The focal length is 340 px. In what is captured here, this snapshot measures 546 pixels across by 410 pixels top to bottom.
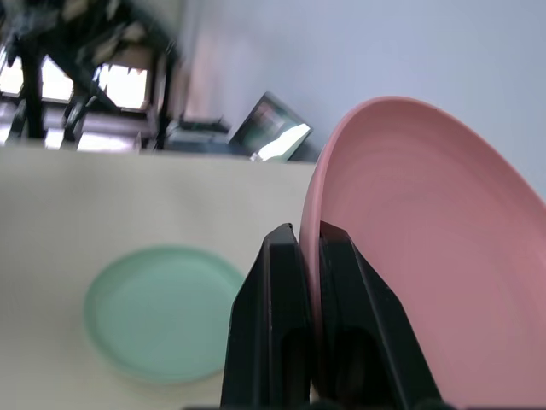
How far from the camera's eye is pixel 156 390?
30.6 cm

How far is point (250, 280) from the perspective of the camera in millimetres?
72

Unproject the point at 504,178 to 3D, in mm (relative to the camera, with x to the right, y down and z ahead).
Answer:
(130, -14, 184)

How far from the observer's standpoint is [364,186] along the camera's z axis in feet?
0.47

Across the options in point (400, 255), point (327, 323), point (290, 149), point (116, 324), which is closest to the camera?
point (327, 323)

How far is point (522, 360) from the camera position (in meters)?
0.16

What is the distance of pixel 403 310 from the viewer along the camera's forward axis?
66 mm

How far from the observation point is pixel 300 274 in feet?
0.23

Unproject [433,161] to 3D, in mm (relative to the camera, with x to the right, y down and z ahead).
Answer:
(84, -22, 171)

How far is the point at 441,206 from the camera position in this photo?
17.3 cm

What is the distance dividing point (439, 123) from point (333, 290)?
5.27 inches

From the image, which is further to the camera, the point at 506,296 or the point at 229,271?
the point at 229,271

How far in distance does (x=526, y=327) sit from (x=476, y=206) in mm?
65

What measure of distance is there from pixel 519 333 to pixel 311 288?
0.15 metres

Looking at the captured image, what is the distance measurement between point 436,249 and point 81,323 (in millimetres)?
340

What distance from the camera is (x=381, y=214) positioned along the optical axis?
14.7 cm

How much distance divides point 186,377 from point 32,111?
36.00 inches

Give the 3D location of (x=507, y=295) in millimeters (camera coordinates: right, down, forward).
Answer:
(124, 47, 173)

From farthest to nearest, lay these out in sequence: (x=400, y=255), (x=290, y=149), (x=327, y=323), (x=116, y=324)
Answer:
(x=290, y=149) > (x=116, y=324) > (x=400, y=255) > (x=327, y=323)

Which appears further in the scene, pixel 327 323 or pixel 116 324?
pixel 116 324

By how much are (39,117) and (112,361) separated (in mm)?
878

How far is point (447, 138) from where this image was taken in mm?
170

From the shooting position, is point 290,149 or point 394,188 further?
point 290,149
